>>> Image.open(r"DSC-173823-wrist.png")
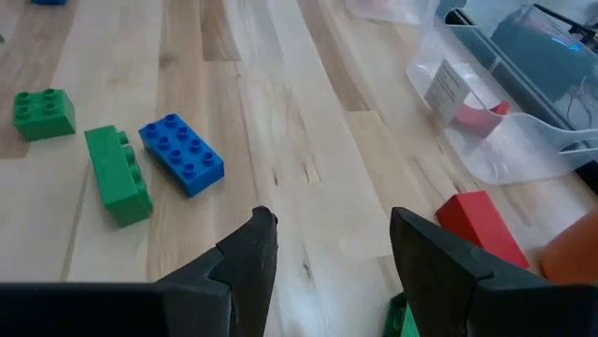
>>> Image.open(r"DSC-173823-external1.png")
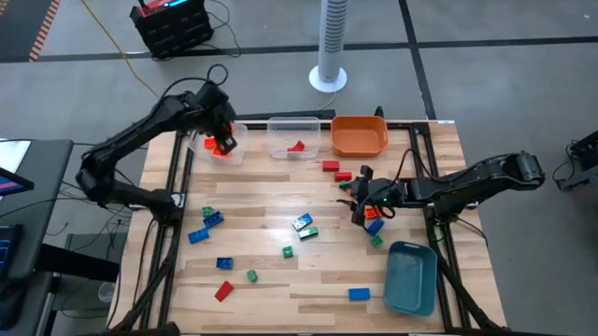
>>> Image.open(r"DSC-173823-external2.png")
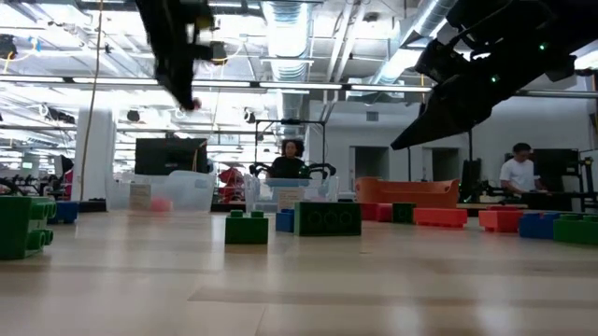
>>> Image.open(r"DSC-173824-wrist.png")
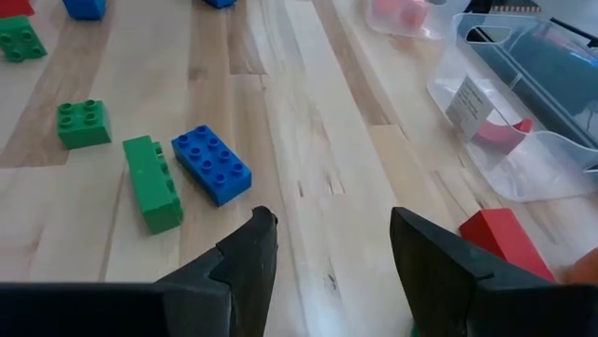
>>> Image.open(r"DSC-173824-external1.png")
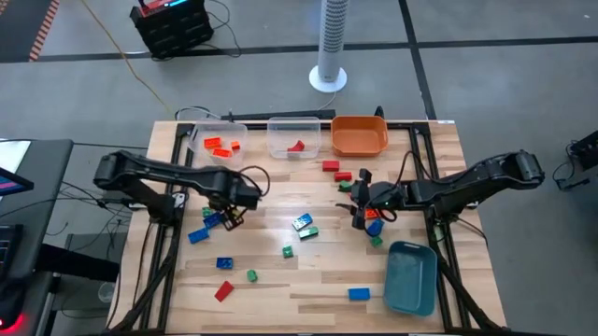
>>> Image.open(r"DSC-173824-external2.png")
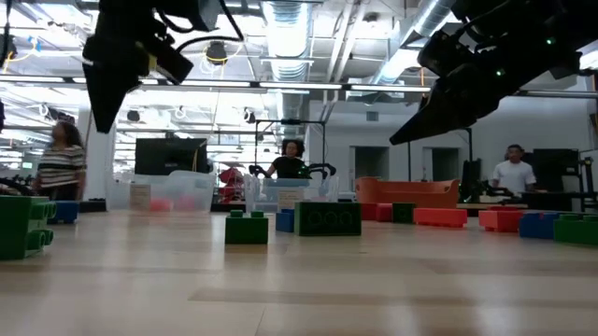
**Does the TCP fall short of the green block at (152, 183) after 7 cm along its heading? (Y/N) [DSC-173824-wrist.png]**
Y

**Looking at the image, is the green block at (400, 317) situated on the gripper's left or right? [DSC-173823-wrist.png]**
right

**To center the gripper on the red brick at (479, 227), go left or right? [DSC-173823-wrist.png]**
right

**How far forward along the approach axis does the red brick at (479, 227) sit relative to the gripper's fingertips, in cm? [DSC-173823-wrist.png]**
roughly 9.2 cm

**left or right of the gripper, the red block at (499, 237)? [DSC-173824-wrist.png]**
right

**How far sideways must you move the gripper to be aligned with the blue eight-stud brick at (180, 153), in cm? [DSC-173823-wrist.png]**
10.1 cm left

